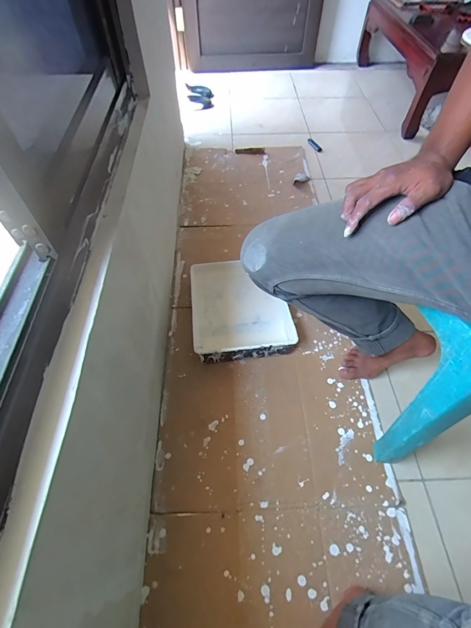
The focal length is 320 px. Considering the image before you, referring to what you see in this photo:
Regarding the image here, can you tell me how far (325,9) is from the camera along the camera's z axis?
185.3cm

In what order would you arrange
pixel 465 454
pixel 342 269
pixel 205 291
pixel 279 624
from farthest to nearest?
pixel 205 291 → pixel 465 454 → pixel 279 624 → pixel 342 269

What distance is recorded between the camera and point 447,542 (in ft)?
2.233

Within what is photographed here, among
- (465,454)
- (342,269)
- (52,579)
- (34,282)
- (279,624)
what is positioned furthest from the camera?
(465,454)

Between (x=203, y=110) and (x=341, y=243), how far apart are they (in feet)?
5.252

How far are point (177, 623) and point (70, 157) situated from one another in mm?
880

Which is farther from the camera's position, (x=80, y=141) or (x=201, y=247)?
(x=201, y=247)

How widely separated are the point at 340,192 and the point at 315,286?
978 millimetres

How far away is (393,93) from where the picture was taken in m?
1.850

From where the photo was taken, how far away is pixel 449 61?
4.416 feet

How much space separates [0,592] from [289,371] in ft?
2.332

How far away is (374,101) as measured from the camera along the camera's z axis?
1.893 m

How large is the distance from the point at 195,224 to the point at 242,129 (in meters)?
0.768

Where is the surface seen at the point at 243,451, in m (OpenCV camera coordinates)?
(0.019, 0.334, 0.777)

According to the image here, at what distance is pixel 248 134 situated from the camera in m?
1.642

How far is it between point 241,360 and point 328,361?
0.817 feet

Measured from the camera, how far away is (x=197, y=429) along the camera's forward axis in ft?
2.653

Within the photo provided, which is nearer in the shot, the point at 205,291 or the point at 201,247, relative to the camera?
the point at 205,291

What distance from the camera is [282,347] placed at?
861 mm

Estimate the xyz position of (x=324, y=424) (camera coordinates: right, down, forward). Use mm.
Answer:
(226, 280, 814)

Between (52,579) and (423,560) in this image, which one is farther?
(423,560)

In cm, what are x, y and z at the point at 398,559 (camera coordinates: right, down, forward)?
(33.7, 50.6, 65.9)

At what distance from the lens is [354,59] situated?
2090mm
